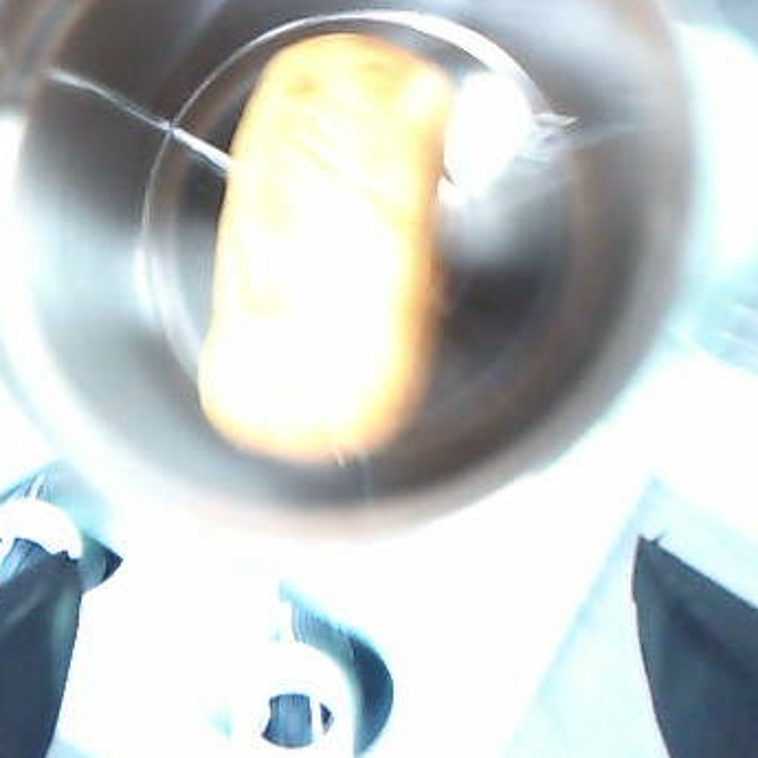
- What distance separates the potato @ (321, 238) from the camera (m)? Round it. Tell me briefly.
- The distance from the camera to the potato @ (321, 238) is 0.20 meters.
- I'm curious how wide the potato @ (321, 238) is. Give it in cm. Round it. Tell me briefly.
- Width-wise, the potato @ (321, 238) comes in at 5 centimeters.
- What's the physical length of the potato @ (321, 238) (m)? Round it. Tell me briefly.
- Measured end to end, the potato @ (321, 238) is approximately 0.09 meters.
